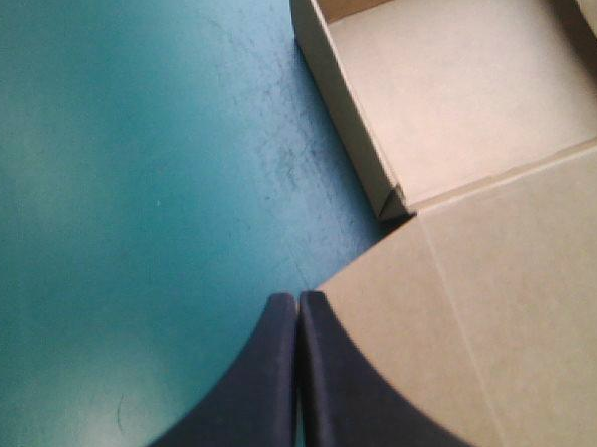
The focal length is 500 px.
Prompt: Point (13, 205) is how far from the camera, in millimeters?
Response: 404 mm

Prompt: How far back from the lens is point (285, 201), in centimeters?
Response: 39.8 cm

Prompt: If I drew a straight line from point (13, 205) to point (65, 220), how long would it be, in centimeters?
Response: 4.6 cm

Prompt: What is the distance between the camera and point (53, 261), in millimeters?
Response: 393 mm

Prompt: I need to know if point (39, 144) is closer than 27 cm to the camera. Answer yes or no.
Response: No

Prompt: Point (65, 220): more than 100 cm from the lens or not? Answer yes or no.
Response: No

